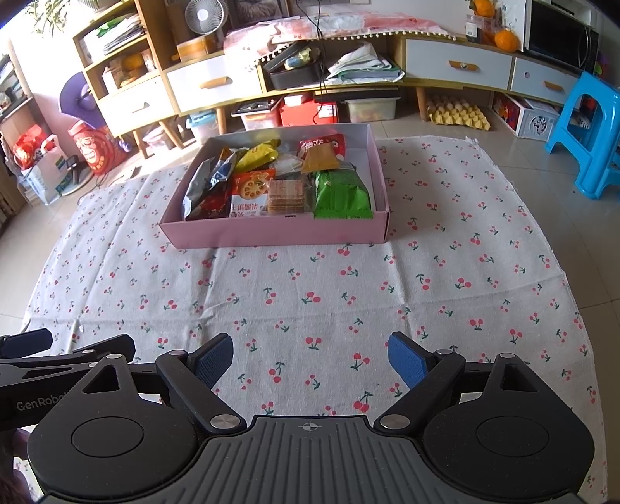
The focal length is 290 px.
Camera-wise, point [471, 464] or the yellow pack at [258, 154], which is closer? Point [471, 464].
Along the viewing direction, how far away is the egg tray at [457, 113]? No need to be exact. Its depth is about 102 cm.
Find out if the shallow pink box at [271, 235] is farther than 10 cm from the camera Yes.
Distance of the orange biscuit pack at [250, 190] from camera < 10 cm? No.
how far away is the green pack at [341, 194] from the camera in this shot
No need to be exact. Somewhere near 27 cm.
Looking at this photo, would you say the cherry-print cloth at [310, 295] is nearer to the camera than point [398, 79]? Yes.
